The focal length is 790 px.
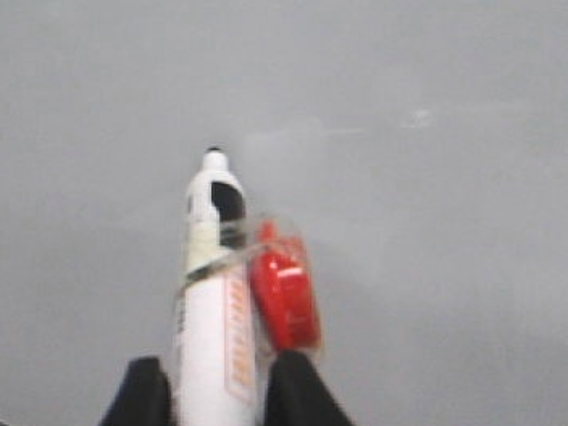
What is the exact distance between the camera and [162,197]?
9.07 inches

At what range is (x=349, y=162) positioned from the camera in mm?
196

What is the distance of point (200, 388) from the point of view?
0.12m

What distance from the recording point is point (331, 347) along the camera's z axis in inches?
8.60

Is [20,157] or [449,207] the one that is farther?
[20,157]

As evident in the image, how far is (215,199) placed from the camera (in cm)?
17.0

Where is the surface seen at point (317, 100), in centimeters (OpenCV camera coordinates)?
(0.8, -2.8, 19.5)

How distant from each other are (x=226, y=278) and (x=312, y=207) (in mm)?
66

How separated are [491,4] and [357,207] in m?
0.06

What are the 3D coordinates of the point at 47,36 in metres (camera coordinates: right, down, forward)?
(-0.071, -0.053, 0.233)

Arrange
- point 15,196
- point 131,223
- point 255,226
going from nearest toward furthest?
point 255,226, point 131,223, point 15,196

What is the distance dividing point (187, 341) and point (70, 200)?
0.14m

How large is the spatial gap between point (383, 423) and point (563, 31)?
0.368 ft

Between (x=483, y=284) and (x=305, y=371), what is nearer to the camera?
(x=305, y=371)

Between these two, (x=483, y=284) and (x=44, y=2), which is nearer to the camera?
(x=483, y=284)

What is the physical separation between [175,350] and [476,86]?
9.1 cm

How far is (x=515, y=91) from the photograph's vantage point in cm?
17.2

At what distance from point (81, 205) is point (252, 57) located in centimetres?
8.3

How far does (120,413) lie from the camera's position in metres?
0.09

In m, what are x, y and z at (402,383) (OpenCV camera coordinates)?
(0.031, 0.044, 0.210)

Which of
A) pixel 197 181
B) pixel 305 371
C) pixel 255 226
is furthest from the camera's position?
pixel 197 181

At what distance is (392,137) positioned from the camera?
0.618ft

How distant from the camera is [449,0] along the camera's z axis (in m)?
0.17
